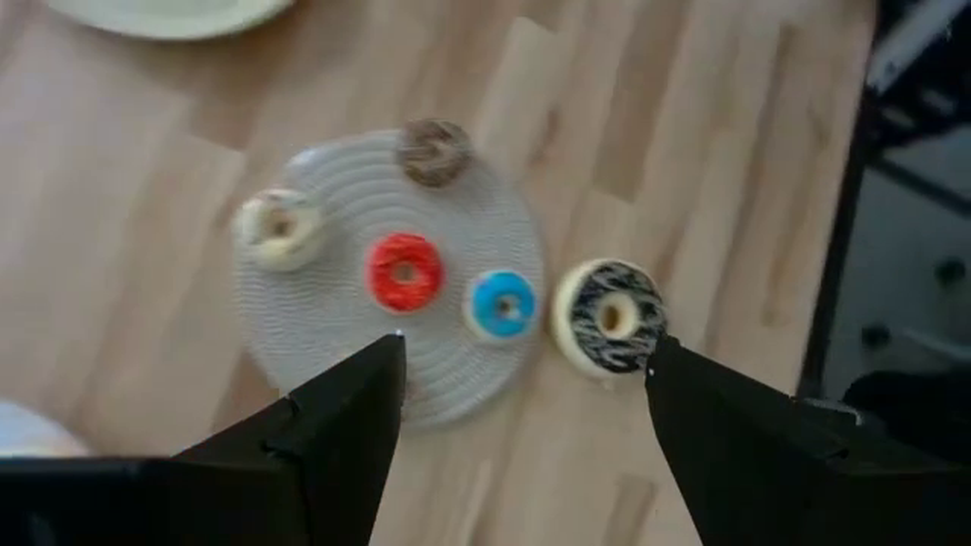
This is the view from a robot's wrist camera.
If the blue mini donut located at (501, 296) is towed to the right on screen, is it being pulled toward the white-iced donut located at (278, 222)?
no
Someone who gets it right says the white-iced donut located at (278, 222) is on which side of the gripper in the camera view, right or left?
left
